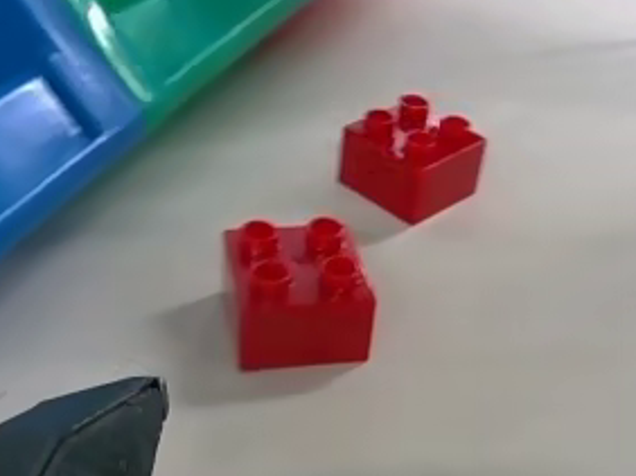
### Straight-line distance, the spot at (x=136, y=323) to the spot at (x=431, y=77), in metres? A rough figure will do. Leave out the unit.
0.17

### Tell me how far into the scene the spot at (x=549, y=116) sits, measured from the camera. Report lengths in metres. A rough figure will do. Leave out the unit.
0.32

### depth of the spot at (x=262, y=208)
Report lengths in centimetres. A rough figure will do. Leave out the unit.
26

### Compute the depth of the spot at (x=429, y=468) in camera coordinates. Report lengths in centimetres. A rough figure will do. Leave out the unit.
18

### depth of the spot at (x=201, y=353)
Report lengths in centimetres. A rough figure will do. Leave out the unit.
21

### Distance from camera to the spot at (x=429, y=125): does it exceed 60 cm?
No

